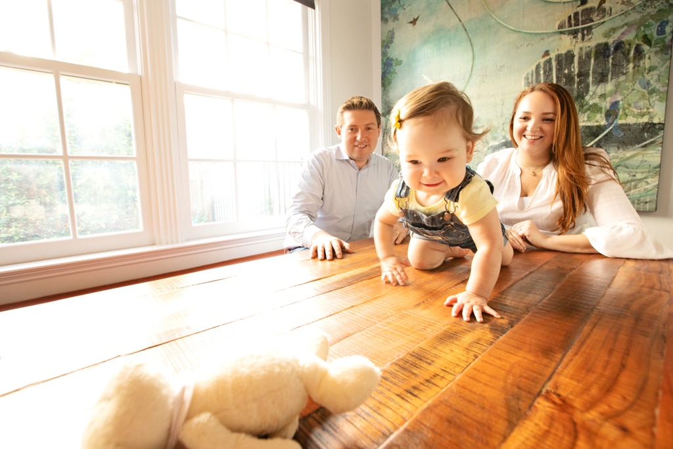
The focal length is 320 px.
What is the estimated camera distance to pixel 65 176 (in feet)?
6.61

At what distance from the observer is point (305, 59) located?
327 centimetres

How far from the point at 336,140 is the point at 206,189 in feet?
5.00

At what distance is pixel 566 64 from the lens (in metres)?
2.46

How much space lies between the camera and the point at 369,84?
378 cm

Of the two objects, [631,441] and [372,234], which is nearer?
[631,441]

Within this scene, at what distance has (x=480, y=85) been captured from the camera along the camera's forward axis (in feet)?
9.53

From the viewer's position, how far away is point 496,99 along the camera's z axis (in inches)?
111

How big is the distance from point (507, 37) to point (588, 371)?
3.11 metres

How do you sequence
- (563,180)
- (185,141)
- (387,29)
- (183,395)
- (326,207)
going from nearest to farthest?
(183,395), (563,180), (326,207), (185,141), (387,29)

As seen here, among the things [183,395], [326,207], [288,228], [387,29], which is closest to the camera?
[183,395]

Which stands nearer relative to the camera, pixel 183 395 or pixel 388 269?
pixel 183 395

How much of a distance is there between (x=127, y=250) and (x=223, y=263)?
0.69 metres

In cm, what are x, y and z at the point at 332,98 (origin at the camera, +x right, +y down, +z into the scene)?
(-5, -135, 341)

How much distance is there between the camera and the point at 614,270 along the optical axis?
1.00m

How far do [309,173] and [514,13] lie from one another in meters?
2.32

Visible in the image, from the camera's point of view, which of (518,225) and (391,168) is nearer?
(518,225)

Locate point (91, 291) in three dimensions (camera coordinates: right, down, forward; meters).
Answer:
(-1.59, 0.43, 2.05)

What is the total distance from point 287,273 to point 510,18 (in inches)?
119

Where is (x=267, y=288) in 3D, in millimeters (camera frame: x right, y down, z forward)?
(-184, 169, 842)

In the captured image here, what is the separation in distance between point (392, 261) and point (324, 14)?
320cm

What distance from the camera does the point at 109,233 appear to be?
2205mm

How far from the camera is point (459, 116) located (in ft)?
2.41
